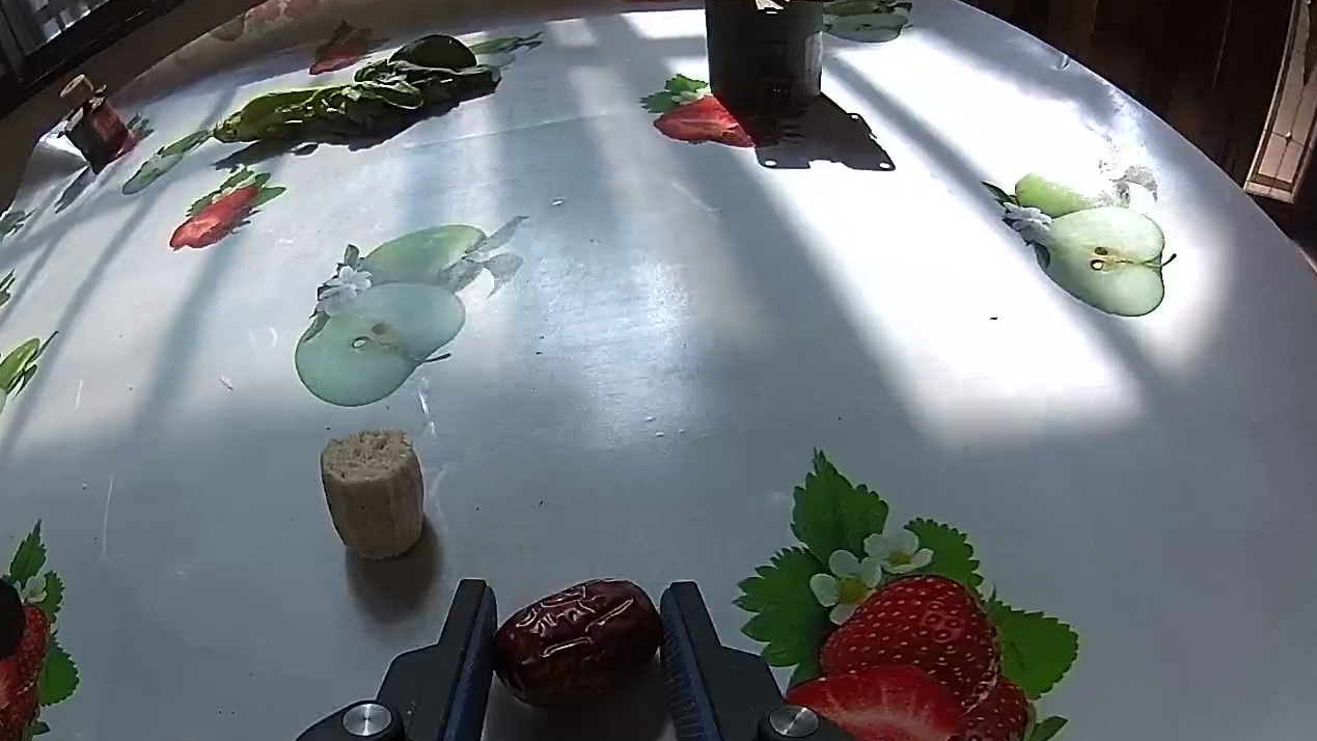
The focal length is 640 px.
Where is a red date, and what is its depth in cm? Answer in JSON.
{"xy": [583, 635], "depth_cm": 10.8}
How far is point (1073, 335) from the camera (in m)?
0.15
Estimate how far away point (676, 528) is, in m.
0.14
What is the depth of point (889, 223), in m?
0.20
